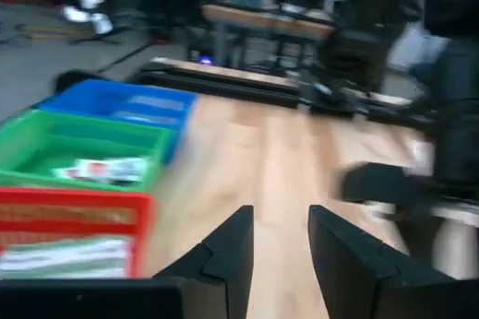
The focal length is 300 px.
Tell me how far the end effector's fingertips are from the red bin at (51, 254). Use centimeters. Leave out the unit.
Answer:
17.9
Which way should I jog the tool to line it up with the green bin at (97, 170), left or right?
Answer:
left
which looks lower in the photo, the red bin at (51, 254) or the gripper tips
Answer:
the red bin at (51, 254)
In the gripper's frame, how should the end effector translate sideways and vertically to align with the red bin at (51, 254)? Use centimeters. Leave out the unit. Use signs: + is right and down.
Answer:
-14.9, 6.8
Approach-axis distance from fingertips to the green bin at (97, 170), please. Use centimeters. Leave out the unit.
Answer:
18.1
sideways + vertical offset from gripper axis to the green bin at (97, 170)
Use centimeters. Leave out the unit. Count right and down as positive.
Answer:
-16.9, 4.7
